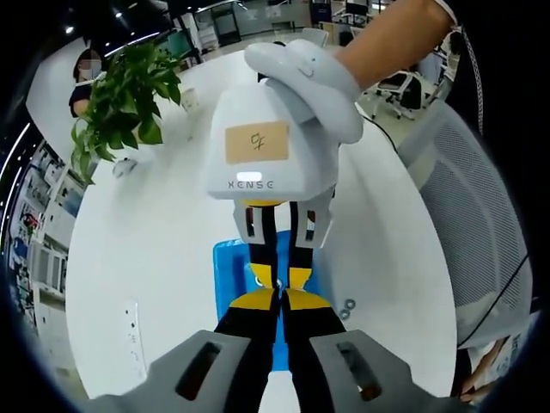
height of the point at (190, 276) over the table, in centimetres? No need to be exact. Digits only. 0
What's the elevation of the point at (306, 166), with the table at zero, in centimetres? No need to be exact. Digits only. 20
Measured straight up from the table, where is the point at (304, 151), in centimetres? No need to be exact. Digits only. 21
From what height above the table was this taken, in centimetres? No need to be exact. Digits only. 26
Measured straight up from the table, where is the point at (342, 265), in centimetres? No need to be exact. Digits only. 0
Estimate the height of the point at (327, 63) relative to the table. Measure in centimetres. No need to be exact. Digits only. 24
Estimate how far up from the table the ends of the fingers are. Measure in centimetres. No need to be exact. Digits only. 13
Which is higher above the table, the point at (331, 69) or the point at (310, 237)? point at (331, 69)
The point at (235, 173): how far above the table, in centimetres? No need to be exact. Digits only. 20
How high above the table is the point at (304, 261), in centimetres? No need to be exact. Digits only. 9
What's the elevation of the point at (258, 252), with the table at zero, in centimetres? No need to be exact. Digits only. 10
